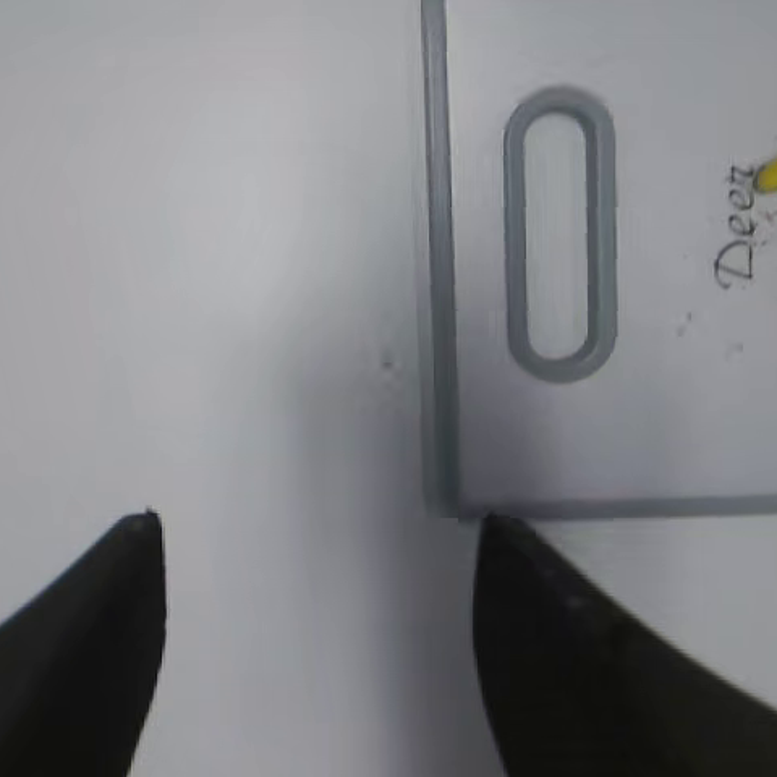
> Could you estimate how far the grey-rimmed board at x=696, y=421 is from the camera (inches)?
~12.1 inches
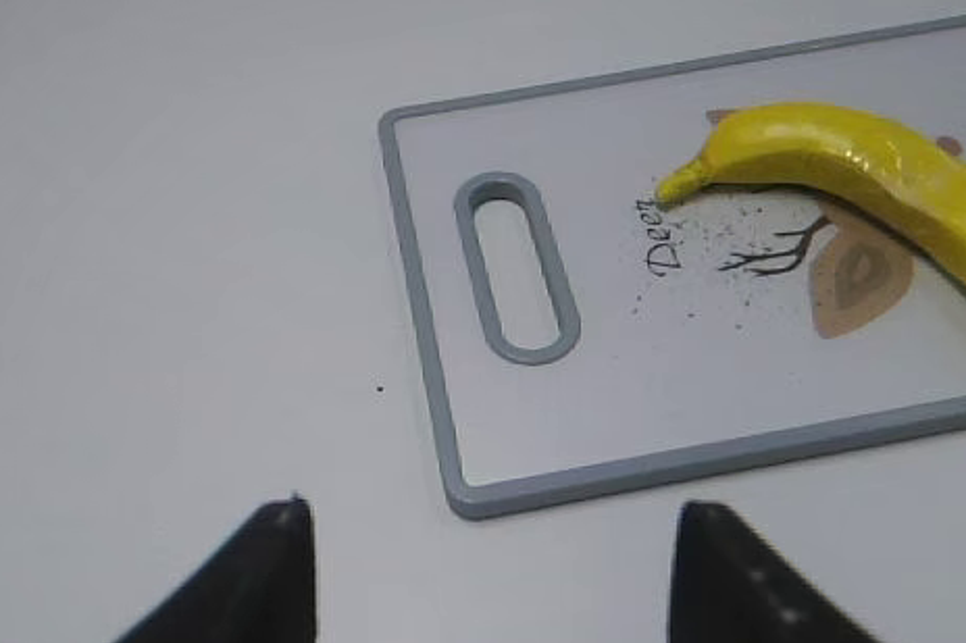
> Could you estimate how far the grey-rimmed board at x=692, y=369 is from the camera (inches)?
~15.9 inches
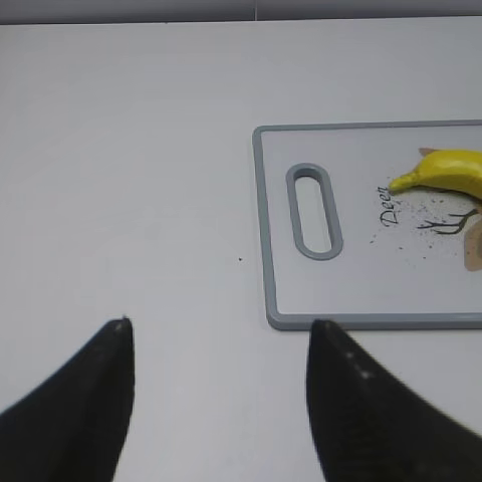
> Could you estimate how far the grey-rimmed board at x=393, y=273 is from the camera (inches)?
~15.5 inches
